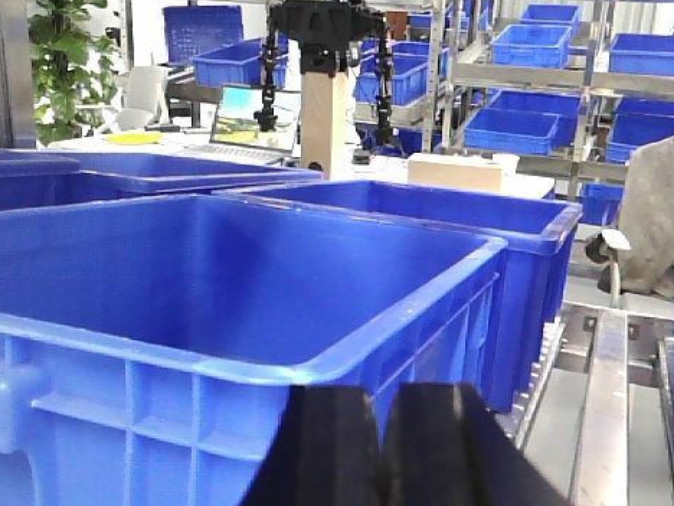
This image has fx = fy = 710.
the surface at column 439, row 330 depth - 16.6 in.
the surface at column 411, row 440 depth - 3.9 in.
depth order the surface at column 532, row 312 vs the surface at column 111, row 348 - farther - The surface at column 532, row 312.
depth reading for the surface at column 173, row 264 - 26.2 in.
